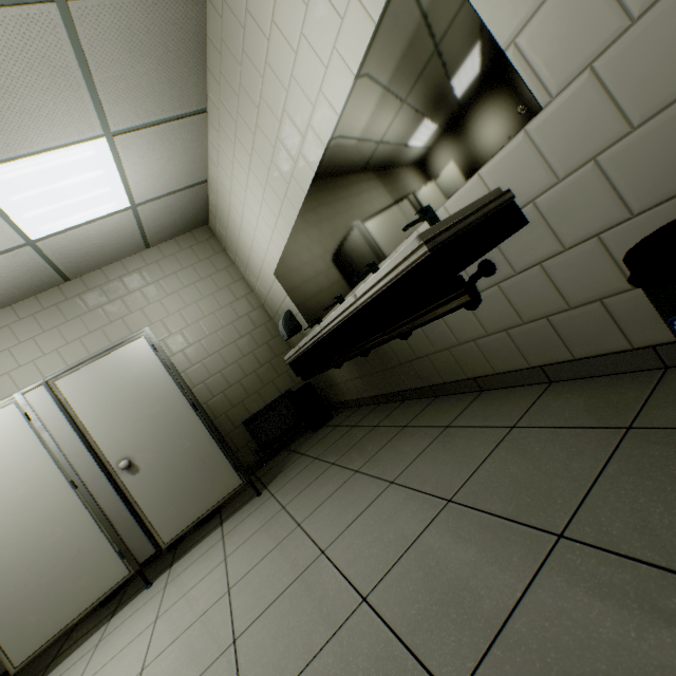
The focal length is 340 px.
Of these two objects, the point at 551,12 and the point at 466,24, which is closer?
the point at 551,12

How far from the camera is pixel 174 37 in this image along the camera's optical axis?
2.44 meters

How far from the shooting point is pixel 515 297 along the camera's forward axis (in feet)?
5.62

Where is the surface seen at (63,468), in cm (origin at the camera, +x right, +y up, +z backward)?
(-229, -109, -282)

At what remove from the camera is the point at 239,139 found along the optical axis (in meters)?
3.01

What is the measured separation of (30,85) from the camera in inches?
85.4

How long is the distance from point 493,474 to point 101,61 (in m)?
3.44

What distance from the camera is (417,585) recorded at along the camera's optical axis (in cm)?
113

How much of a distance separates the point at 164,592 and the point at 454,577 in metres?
2.50

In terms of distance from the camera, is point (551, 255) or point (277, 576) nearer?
point (551, 255)

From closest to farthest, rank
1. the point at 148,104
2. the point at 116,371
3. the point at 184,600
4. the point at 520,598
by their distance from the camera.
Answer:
the point at 520,598 < the point at 184,600 < the point at 148,104 < the point at 116,371

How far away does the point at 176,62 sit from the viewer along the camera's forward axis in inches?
103

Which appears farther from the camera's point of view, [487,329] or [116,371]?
[116,371]

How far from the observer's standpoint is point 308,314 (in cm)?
387

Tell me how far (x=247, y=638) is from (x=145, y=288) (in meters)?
4.21

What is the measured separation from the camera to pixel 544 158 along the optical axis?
130 cm

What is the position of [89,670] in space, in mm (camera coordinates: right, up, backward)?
(-1554, -2075, -2111)

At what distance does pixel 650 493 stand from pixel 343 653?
3.36ft

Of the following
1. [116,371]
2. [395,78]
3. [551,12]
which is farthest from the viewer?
[116,371]

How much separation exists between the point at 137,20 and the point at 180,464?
11.1ft

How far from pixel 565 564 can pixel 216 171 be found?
4.26 meters

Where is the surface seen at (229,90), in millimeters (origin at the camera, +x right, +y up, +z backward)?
(-870, 1989, -2715)

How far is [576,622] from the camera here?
77cm
